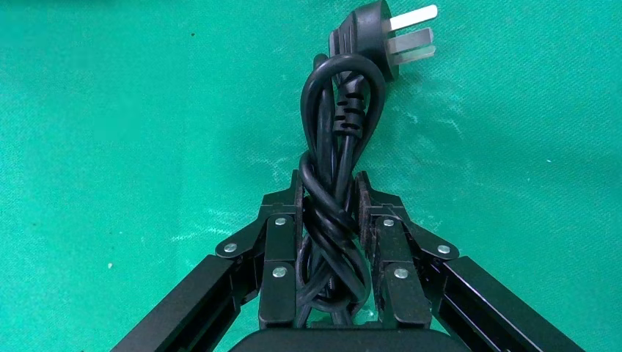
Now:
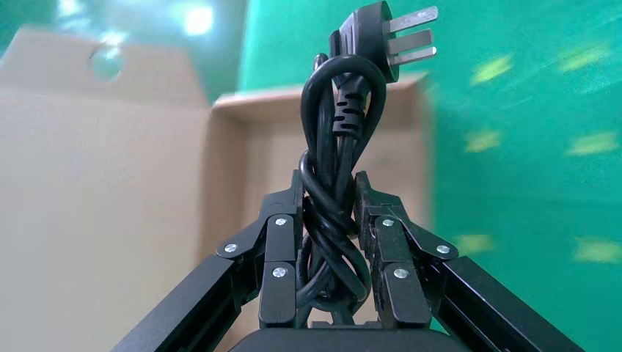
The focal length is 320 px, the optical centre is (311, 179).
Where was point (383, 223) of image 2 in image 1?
on the gripper
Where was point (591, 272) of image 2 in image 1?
out of view
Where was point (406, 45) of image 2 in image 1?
moved
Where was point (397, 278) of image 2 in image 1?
on the gripper
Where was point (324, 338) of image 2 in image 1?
on the gripper
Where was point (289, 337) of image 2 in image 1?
on the gripper
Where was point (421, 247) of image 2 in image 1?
on the gripper
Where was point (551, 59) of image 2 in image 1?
out of view
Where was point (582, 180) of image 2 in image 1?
out of view
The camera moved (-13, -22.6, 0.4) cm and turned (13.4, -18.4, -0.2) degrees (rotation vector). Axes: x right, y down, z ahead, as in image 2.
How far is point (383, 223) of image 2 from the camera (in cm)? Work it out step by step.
Match in image 1: it moves with the camera, so can't triangulate
Depth by eye ~ 11.6 cm
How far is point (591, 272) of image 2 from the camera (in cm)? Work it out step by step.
Match in image 1: out of view, so can't triangulate
Depth by eye ~ 19.2 cm
